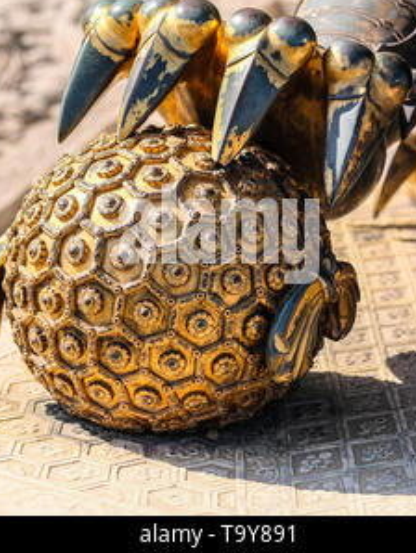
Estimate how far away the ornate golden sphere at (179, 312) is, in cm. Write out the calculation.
Edges: (1, 282), (356, 285)
Actual span: about 30.6 cm
Span in pixels = sqrt((356 - 1)^2 + (285 - 282)^2) = 355 px
Focal length: about 2170 px
Depth = focal length * actual span / span in pixels = 2170 * 30.6 / 355 = 187.0 cm
